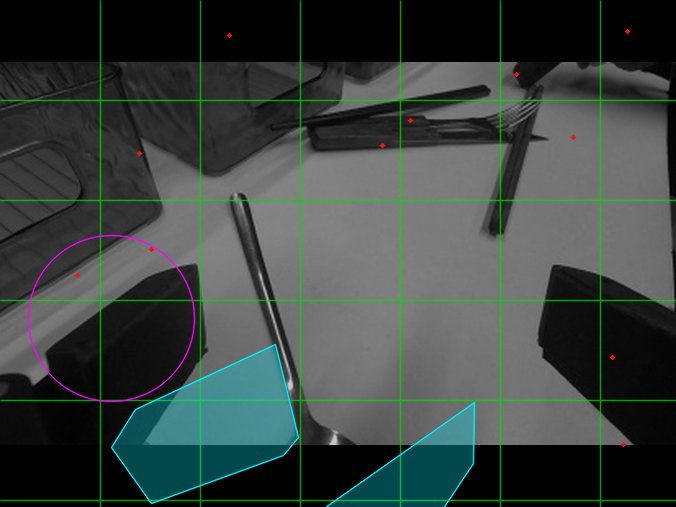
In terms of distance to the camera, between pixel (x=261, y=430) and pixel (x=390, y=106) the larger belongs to pixel (x=390, y=106).
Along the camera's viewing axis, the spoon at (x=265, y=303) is 0.17 m out.
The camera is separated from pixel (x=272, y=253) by 0.19 m.
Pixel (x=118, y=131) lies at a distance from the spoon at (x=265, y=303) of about 0.10 m.
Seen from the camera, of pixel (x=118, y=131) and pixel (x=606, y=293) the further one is pixel (x=118, y=131).
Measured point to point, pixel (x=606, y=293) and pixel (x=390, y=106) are 0.25 m apart.
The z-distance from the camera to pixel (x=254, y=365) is 0.15 m.
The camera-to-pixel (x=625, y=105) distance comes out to 0.37 m.
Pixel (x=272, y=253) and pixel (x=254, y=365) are 0.06 m apart.
